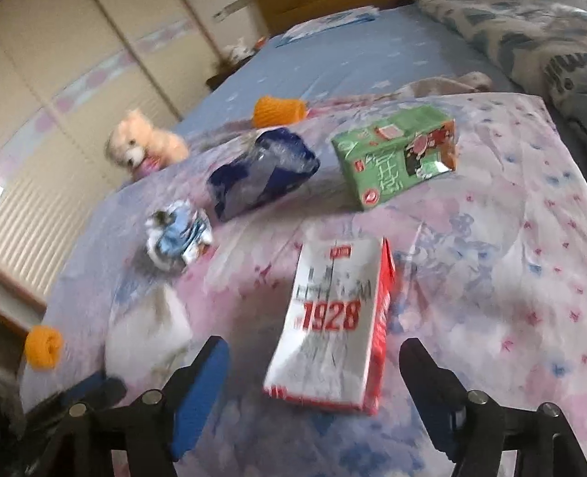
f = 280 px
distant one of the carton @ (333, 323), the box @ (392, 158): box
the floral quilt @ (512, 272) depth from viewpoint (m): 0.12
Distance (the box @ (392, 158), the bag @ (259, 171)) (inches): 4
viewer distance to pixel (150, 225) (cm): 25
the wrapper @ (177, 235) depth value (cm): 23
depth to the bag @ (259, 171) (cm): 23
